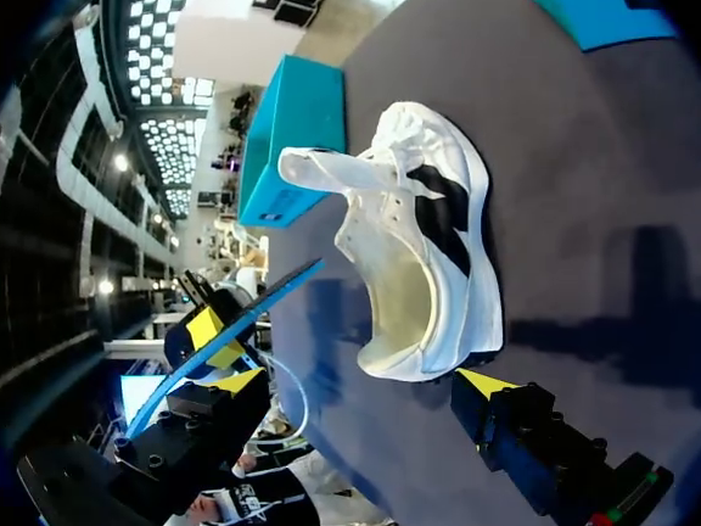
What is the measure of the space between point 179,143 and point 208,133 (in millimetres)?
919

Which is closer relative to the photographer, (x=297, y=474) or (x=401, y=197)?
(x=401, y=197)

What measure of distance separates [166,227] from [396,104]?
26.543ft

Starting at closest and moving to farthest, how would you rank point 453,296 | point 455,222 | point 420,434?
point 453,296 < point 455,222 < point 420,434

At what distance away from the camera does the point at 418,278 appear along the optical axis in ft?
0.647

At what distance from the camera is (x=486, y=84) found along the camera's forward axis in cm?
19.7

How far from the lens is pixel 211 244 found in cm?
632.6

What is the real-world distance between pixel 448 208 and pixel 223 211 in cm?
756.3

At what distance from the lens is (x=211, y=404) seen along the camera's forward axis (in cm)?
6.1

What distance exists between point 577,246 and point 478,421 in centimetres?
16.2

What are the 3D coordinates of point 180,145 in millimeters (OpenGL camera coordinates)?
(-4782, 3376, -5499)

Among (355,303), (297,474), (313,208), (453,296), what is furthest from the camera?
(297,474)

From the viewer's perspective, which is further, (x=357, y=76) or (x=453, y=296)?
(x=357, y=76)

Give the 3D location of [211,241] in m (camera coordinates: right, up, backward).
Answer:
(-3.859, 0.639, -6.347)

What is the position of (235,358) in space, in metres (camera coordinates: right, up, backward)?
(-0.094, -0.075, -0.181)

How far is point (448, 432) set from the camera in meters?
0.234

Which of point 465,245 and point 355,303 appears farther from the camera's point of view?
point 355,303

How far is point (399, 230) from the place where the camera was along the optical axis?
0.551 feet

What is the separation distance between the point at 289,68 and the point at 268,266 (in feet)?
2.236

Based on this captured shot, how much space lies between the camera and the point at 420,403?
27.8 cm

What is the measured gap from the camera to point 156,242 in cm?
586.8

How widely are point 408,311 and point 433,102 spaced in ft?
0.833

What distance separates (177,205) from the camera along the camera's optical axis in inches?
240.61
